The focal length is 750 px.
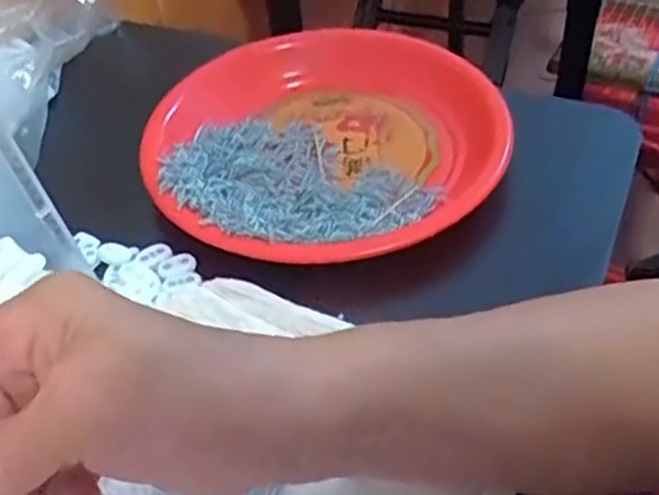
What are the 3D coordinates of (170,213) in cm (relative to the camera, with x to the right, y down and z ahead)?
(-9.4, -2.0, 44.2)

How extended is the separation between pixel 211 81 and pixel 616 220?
341mm

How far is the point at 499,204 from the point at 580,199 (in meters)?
0.06

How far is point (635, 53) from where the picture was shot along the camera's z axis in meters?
1.11

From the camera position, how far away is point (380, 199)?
0.46 m

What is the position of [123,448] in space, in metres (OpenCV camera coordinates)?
(-0.061, 0.059, 0.223)

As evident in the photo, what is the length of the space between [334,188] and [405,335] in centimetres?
20.2

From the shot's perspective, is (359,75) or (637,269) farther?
(637,269)

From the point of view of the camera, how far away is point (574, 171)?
0.58m

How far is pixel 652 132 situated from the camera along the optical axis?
102.7 centimetres

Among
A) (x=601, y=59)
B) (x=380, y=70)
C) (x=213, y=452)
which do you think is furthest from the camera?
(x=601, y=59)

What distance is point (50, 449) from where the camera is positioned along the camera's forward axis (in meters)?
0.22

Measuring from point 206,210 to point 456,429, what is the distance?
8.67 inches

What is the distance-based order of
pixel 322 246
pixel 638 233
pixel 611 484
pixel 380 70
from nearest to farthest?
pixel 611 484 → pixel 322 246 → pixel 380 70 → pixel 638 233

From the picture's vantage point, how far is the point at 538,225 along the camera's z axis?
2.049 ft

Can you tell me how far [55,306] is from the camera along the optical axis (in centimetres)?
23.2

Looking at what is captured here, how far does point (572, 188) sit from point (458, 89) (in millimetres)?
146

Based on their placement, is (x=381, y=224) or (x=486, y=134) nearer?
(x=381, y=224)

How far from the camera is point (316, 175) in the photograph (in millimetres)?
474

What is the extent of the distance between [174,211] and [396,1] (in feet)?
4.80

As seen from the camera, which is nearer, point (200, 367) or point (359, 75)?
point (200, 367)

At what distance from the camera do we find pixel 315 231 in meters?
0.43

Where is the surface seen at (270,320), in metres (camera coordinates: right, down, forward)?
(-0.031, 0.038, 0.393)
